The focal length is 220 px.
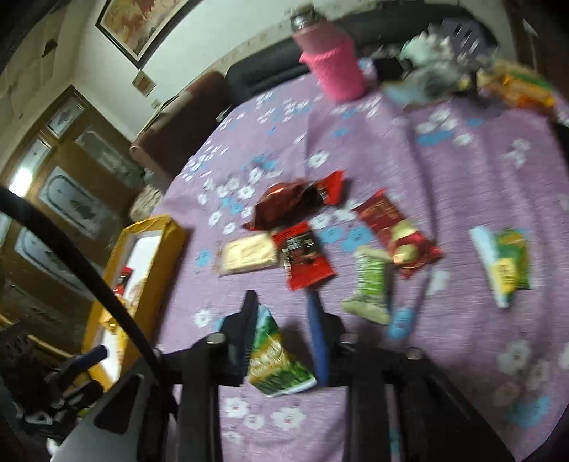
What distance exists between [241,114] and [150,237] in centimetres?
39.8

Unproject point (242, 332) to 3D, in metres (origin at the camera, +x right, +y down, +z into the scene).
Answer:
(-0.016, 0.037, 0.082)

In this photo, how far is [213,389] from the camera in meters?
0.054

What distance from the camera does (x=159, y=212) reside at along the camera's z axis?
419 millimetres

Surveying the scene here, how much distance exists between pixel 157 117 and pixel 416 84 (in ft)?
4.629

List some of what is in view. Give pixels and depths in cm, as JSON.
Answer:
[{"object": "red-and-gold wrapper", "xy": [398, 235], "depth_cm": 14.4}, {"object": "green snack packet", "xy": [276, 359], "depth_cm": 12.9}]

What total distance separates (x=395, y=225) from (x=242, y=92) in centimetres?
154.2

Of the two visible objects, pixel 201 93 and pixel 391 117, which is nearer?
pixel 391 117

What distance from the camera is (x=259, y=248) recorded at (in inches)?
8.50

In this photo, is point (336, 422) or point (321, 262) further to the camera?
point (321, 262)

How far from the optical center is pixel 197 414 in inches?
1.66

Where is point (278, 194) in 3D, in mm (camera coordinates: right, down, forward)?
(-3, -43, 203)

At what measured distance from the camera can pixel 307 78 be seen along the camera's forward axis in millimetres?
431

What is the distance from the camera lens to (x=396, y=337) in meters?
0.120

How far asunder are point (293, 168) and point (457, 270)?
0.687 ft

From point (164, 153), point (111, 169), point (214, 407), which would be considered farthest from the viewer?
point (111, 169)

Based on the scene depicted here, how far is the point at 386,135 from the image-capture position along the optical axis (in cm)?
20.3

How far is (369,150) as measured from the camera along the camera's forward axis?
0.693 feet
